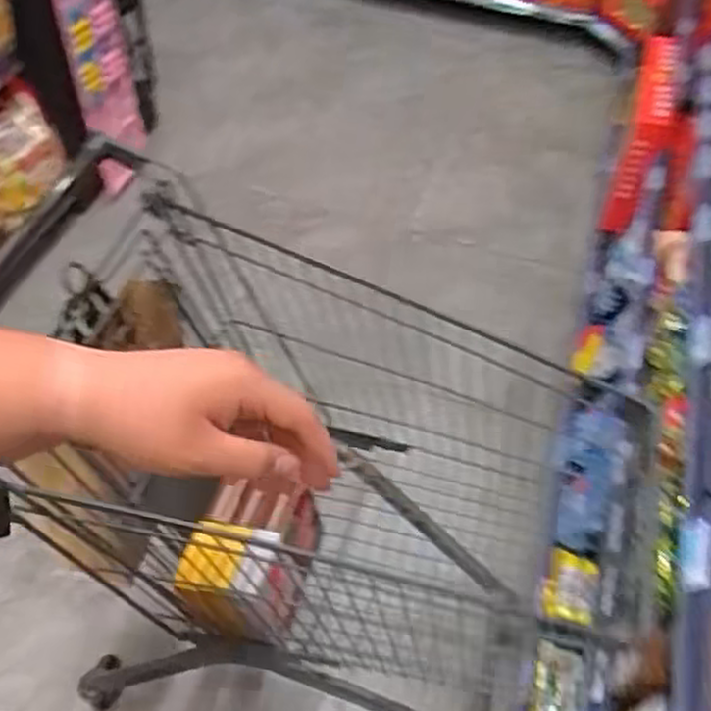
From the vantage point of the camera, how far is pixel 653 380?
1.25 m

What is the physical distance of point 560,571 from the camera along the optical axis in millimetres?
1407

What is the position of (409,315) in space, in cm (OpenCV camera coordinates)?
(7.2, -5.1, 102.1)

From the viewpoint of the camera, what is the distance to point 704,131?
57.72 inches

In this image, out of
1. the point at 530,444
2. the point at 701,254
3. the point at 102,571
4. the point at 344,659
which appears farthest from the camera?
the point at 701,254

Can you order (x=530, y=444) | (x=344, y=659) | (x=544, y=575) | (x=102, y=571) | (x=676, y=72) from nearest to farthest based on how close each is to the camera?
(x=102, y=571)
(x=344, y=659)
(x=530, y=444)
(x=544, y=575)
(x=676, y=72)

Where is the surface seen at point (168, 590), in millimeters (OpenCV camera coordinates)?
(-230, 290, 905)

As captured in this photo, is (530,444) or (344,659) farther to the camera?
(530,444)

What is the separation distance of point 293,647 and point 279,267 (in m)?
0.51

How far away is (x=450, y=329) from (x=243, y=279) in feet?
1.01

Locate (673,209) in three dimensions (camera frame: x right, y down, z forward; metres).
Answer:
(0.603, -0.273, 1.467)

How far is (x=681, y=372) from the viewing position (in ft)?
4.04

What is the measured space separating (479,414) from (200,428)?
29.95 inches

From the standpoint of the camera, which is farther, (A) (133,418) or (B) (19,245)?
(B) (19,245)

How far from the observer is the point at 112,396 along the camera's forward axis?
0.40m

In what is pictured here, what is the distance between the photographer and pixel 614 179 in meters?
2.05

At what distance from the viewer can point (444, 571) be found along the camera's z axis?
3.695 ft

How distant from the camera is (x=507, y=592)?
44.35 inches

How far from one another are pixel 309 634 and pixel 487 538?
327mm

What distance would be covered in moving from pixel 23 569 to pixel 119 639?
0.829 ft

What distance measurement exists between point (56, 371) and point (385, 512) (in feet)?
2.72

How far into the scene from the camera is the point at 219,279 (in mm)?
1108
